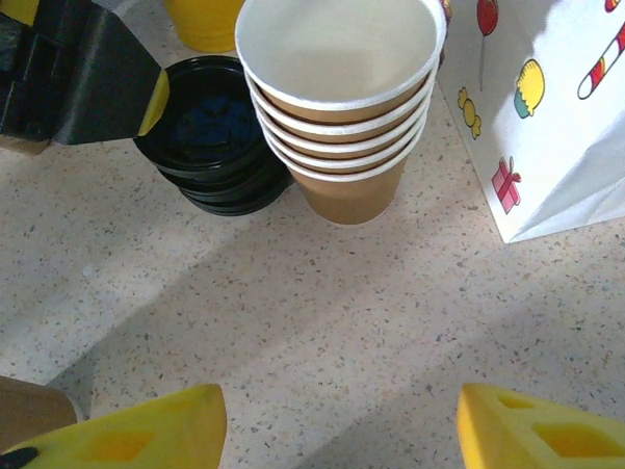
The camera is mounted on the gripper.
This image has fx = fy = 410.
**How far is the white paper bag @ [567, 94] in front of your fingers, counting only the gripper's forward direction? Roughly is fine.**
The white paper bag @ [567, 94] is 13 centimeters ahead.

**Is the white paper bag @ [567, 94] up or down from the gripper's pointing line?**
For pointing at the white paper bag @ [567, 94], the required vertical shift in the gripper frame is up.

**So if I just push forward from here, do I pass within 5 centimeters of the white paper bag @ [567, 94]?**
No.

